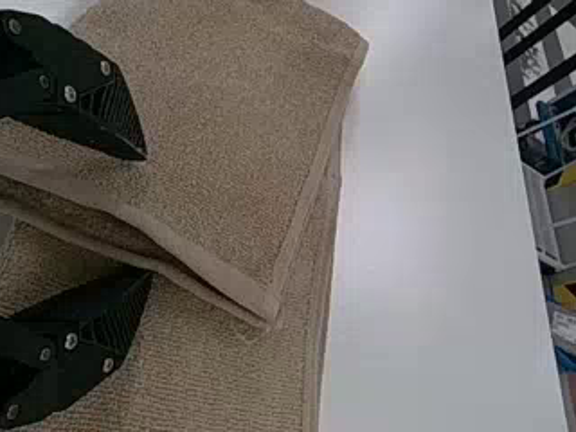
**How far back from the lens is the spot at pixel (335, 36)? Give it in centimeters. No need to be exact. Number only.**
33

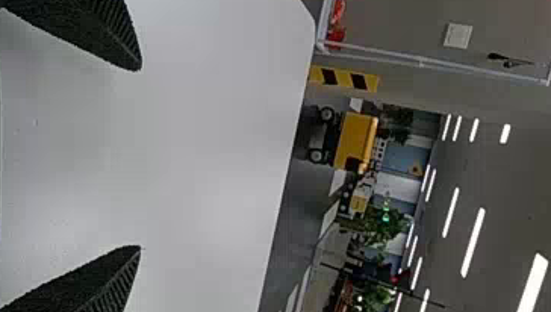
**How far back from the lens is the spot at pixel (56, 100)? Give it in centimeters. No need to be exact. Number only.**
17

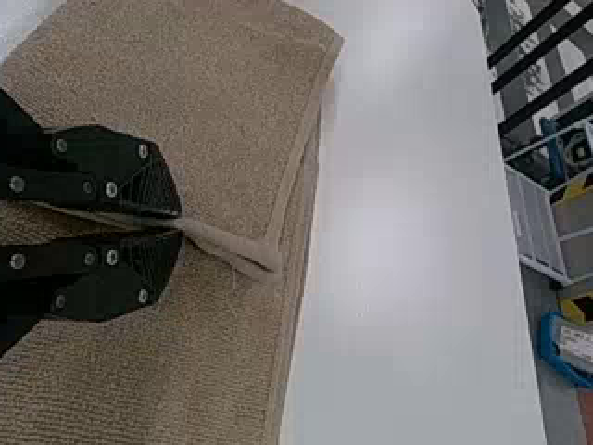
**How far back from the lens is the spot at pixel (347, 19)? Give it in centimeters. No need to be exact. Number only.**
43

